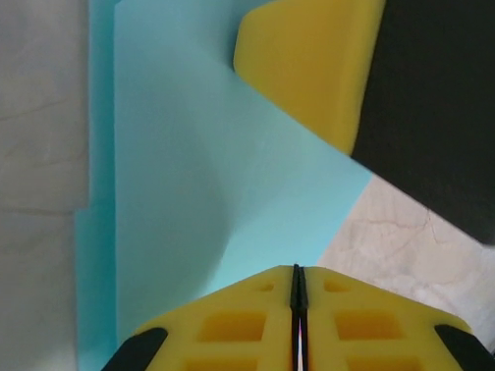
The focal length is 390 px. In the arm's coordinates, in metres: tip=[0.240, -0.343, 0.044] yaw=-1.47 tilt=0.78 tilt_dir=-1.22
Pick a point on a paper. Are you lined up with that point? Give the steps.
Paper: pixel (230, 192)
Where the gripper would land, going straight down: (236, 245)
Gap right in the picture ~ -0.001 m
Gap up in the picture ~ 0.017 m
Picture right, in the arm's axes = (cos(yaw), sin(yaw)) = (cos(-1.47), sin(-1.47)) = (0.101, -0.995)
Picture up, in the arm's axes = (-sin(yaw), cos(yaw)) = (0.995, 0.101)
Move = gap right * picture right + gap up * picture up = -0.001 * (0.101, -0.995) + 0.017 * (0.995, 0.101) = (0.017, 0.003) m
New position = tip + move = (0.240, -0.343) + (0.017, 0.003) = (0.257, -0.340) m
Distance to move = sqrt(0.017**2 + 0.003**2) = 0.017 m
Lined up (within 0.02 m)? 0.017 < 0.02, so yes
